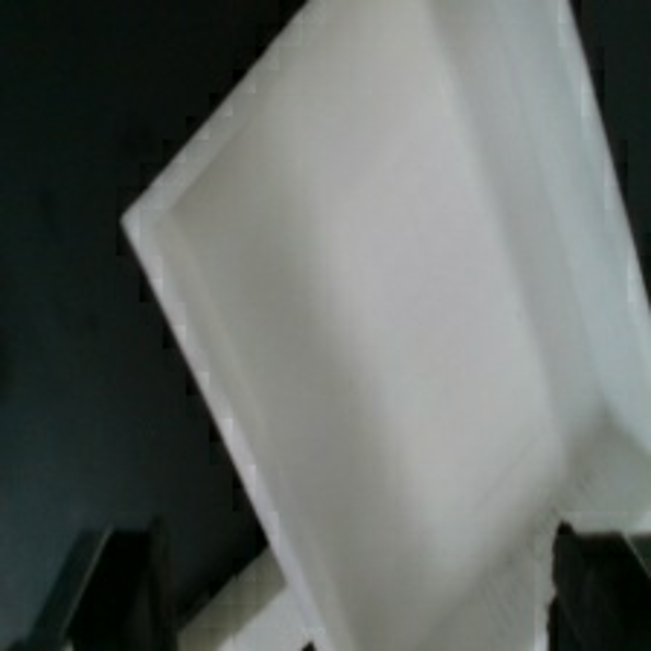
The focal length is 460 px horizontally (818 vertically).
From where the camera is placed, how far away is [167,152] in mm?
208

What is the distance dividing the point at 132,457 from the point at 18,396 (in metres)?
0.052

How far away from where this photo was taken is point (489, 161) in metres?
0.219

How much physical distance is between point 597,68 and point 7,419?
302 mm

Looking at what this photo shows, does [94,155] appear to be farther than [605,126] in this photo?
No

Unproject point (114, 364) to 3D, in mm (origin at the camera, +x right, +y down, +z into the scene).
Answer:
(-101, 12, 216)

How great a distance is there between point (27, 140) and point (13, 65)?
18 millimetres

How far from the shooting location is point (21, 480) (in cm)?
21.6

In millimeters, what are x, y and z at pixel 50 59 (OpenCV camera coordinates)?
(-119, -63, 196)

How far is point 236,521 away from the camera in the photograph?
0.236 m

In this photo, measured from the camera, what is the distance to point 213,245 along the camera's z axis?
209 millimetres

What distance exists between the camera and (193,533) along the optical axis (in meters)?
0.233

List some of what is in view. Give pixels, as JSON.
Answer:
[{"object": "housing", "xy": [393, 321]}]

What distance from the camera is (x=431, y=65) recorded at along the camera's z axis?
21.0 cm

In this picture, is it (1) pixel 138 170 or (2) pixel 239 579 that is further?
(2) pixel 239 579

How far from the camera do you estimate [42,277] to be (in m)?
0.206
